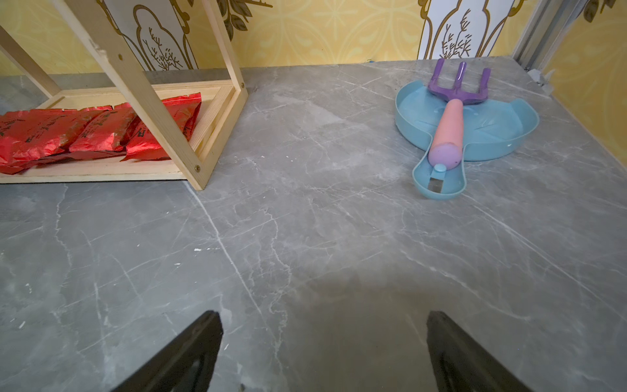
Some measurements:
1. What's the along-axis gap between the gripper tips and the red tea bag seen at (144, 149)? Use inches.
approximately 6.4 in
2. Before approaching the red tea bag seen at (144, 149), how far must I move horizontally and vertically to be lined up? Use inches.
left by 7.3 in, up by 1.1 in
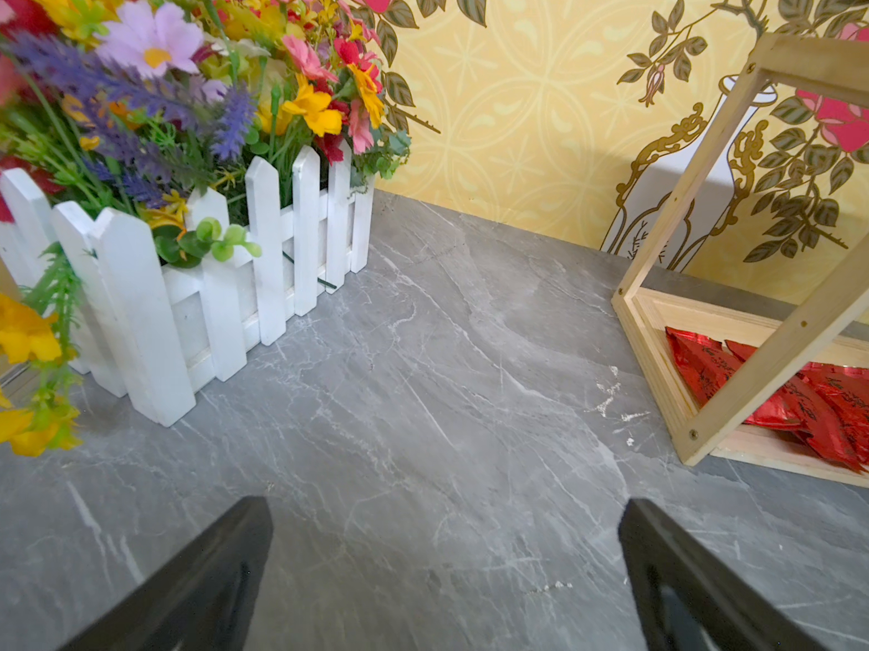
3. What's the along-axis gap between the gripper tips and the red tea bag seen at (825, 437)? Use inches.
approximately 4.9 in
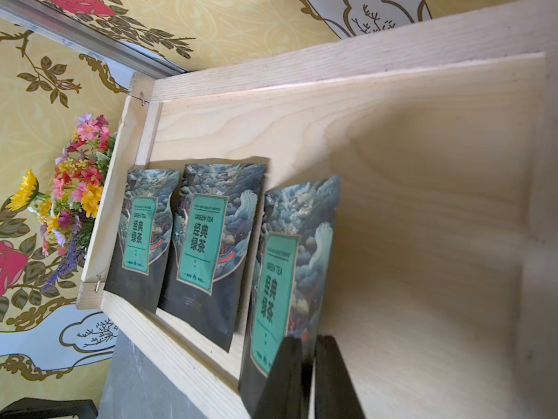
4. What's the along-axis gap between the gripper tips and the black tea bag seen at (134, 281)? Use inches.
approximately 4.2 in
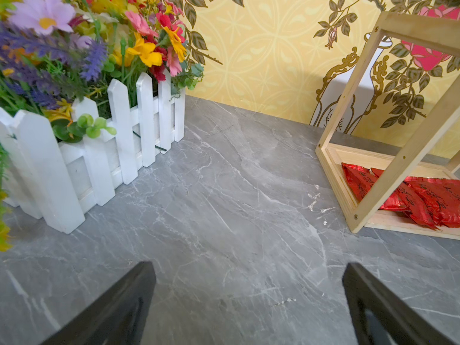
5. What's the along-axis gap between the gripper tips and the end red tea bag seen at (360, 179)? Use inches.
approximately 7.3 in
